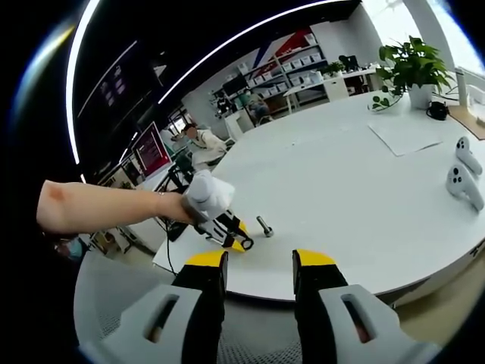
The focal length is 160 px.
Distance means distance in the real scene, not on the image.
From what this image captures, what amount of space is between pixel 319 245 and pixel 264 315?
0.165m

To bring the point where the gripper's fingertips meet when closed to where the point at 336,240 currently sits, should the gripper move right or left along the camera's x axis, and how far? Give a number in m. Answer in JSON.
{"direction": "right", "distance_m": 0.139}

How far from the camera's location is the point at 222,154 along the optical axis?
2.463 meters

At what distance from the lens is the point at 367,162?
356 mm

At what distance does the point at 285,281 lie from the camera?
240 millimetres

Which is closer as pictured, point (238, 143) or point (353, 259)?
point (353, 259)

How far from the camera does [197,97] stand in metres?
4.934

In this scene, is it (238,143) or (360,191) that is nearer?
(360,191)

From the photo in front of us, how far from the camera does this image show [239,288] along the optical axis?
0.263 metres

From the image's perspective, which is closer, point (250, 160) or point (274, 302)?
point (274, 302)

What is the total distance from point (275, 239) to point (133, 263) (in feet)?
10.098

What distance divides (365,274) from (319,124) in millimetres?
714

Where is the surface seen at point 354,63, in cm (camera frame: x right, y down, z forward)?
(211.0, -246.8, 219.8)

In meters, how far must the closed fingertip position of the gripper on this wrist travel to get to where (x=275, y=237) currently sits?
0.221

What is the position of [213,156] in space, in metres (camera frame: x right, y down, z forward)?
(-0.653, -0.385, 2.476)

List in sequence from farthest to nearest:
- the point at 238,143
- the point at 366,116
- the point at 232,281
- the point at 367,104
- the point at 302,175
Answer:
the point at 238,143 > the point at 367,104 > the point at 366,116 > the point at 302,175 > the point at 232,281

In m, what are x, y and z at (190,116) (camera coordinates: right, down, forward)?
(-2.394, -2.388, 5.263)

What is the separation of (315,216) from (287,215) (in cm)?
6.9

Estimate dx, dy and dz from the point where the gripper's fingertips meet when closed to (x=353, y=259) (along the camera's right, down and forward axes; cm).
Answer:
(15.3, 7.6, 7.8)

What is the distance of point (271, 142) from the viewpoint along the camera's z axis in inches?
32.49

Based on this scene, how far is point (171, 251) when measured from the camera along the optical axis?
46.7 centimetres

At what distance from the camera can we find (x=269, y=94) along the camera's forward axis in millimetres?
4684

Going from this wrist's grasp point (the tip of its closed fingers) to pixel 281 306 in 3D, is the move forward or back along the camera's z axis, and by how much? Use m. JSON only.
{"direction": "forward", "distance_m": 0.077}

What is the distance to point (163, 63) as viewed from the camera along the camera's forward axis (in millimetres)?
2750

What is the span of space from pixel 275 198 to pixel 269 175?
5.25 inches

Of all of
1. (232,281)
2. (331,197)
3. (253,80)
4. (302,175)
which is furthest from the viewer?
(253,80)

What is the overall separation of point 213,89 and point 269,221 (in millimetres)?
5646
